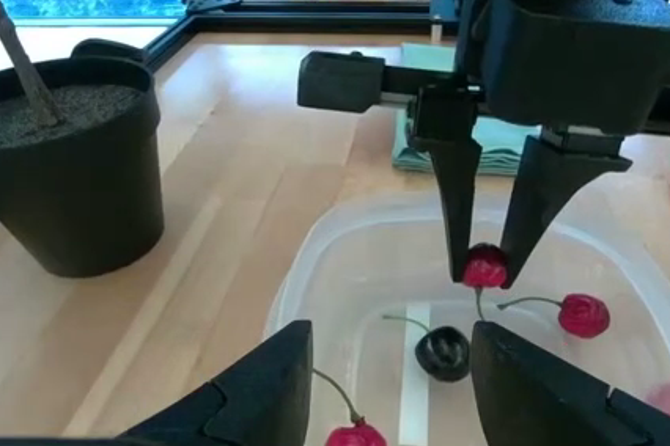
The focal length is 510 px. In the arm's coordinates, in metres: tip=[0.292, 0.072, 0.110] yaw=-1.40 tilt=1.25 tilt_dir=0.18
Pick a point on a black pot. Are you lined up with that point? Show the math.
Black pot: pixel (51, 162)
Where the gripper would land if it went straight down: below the image
Error right in the image ≈ -0.152 m
Error up in the image ≈ 0.141 m
Image right, in the arm's axes = (cos(yaw), sin(yaw)) = (cos(-1.40), sin(-1.40)) = (0.170, -0.985)
Image up, in the arm's axes = (-sin(yaw), cos(yaw)) = (0.985, 0.170)
Move = error right * image right + error up * image up = -0.152 * (0.170, -0.985) + 0.141 * (0.985, 0.170) = (0.113, 0.174) m
Goal = tip + move = (0.292, 0.072) + (0.113, 0.174) = (0.405, 0.246) m
Distance to move = sqrt(0.113^2 + 0.174^2) = 0.207 m
Lined up (within 0.02 m)? 0.207 >= 0.02, so no
